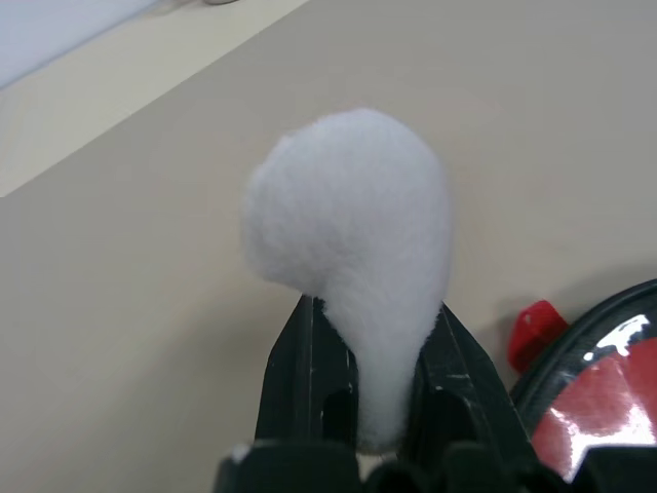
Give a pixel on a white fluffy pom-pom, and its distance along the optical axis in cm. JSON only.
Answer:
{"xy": [355, 230], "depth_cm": 6.2}

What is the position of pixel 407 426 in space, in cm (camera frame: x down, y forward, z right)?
(2.9, 6.7, 1.3)

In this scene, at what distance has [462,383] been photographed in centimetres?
6.1

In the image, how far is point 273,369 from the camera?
0.207 ft

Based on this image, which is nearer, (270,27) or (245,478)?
(245,478)

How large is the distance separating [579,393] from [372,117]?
11.7cm

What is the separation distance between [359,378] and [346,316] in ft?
0.033

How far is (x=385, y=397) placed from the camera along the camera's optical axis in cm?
6.5

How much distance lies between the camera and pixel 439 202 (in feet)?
0.213

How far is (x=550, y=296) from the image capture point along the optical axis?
0.513 ft

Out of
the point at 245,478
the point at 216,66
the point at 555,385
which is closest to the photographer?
the point at 245,478

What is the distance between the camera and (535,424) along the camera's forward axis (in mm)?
124

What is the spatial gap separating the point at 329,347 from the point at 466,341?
0.024 metres

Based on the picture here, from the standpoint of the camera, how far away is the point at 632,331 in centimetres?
13.1

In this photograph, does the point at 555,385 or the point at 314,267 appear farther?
the point at 555,385

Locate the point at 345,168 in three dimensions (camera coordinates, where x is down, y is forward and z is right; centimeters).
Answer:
(-1.2, 6.2, 0.2)

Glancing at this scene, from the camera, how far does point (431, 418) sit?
6.1 centimetres
